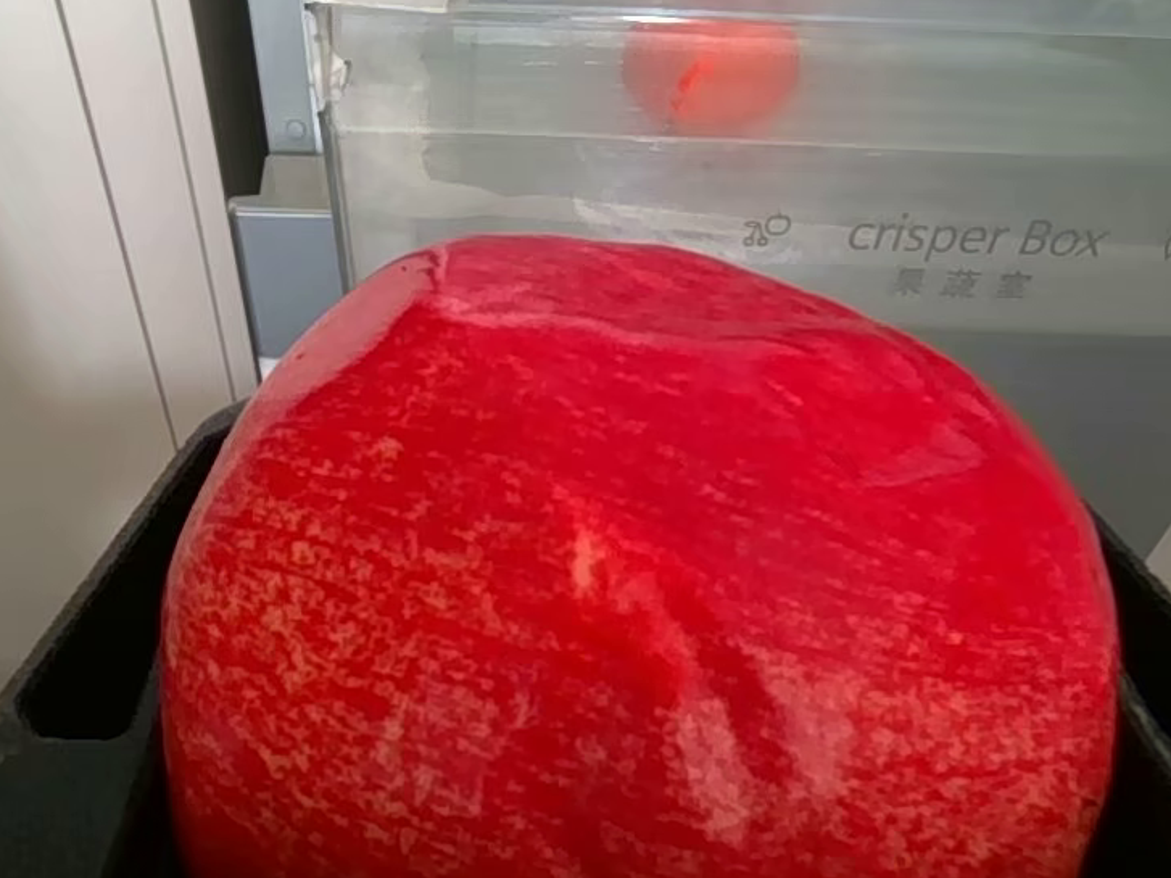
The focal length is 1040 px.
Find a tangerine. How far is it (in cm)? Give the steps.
Location: (709, 71)
Opposite edges: (622, 73), (795, 80)
Size in the image = √((795 − 622)² + (80 − 73)²) = 173 px
Physical size ≈ 5.5 cm
Distance = focal length × physical size / size in the image = 1040 × 5.5 / 173 = 33.1 cm
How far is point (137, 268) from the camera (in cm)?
67.1
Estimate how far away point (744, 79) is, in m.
0.329
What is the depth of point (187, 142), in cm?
60.9
